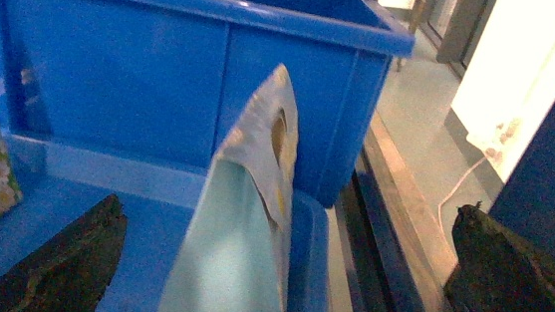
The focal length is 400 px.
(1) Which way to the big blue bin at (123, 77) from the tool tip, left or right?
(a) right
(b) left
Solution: (b) left
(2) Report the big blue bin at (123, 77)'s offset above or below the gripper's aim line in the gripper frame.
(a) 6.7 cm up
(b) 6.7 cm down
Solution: (b) 6.7 cm down
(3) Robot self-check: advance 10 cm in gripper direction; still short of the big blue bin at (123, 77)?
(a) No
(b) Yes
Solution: (b) Yes
